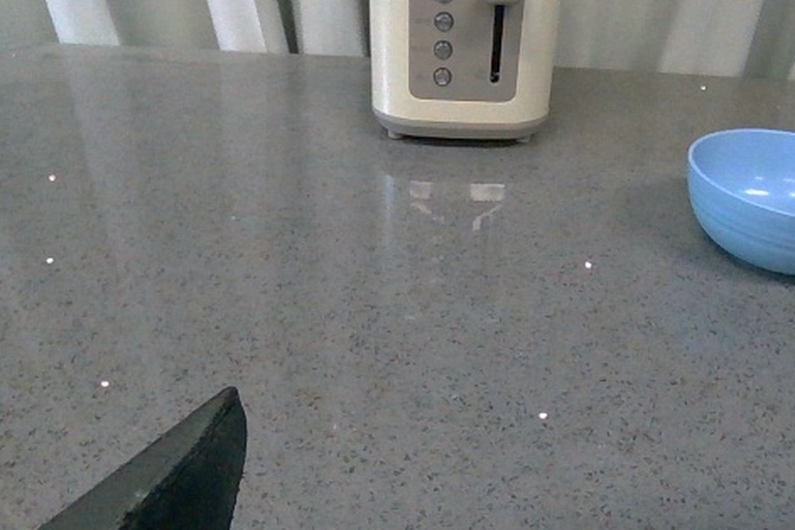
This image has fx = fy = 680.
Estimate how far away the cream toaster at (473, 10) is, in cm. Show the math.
Actual size ≈ 14.3 cm
Edge pixels: (370, 10), (559, 10)
Size in the image = 559 − 370 = 189 px
Depth = focal length × actual size / size in the image = 680 × 14.3 / 189 = 51.4 cm
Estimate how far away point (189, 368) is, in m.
0.325
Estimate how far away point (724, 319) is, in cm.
37.8
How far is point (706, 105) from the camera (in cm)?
69.4
